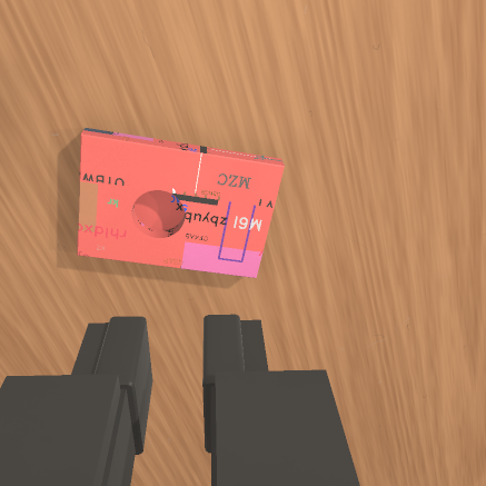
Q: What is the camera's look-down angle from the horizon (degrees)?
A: 61
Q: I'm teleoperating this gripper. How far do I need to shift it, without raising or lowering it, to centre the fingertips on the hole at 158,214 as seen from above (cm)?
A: 1.4
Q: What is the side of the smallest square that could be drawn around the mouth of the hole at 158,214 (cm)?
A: 2.4
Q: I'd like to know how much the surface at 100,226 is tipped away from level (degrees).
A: 0
